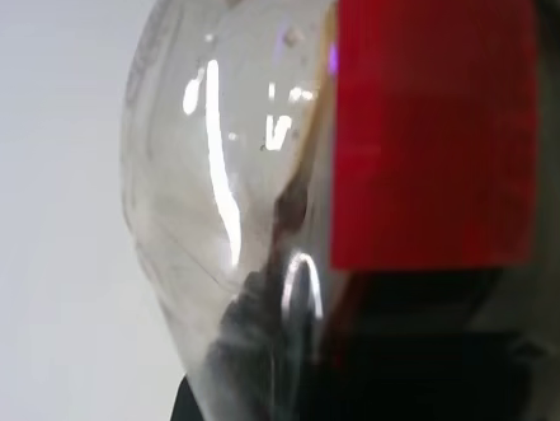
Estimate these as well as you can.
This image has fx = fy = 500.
| camera range to the surface at (404, 398) | 73 millimeters. |
| distance from camera to the surface at (429, 417) | 67 millimeters. |
| the surface at (465, 403) depth value | 73 millimeters. |
